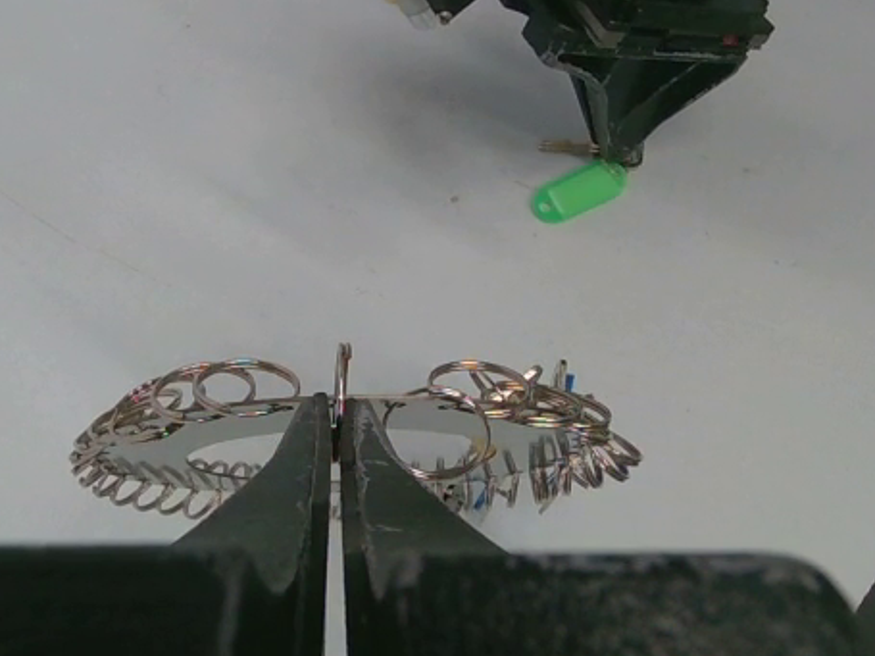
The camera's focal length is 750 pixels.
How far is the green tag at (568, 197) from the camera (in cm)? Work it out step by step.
Actual span ≈ 5.0 cm
Edges: (535, 214), (624, 169)
Apparent span = √((624 - 535)² + (214 - 169)²) = 100 px
Depth = focal length × actual span / apparent span = 750 × 5.0 / 100 = 37.5 cm
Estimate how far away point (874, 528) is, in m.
0.309
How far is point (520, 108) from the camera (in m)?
0.410
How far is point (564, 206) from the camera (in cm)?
38.4
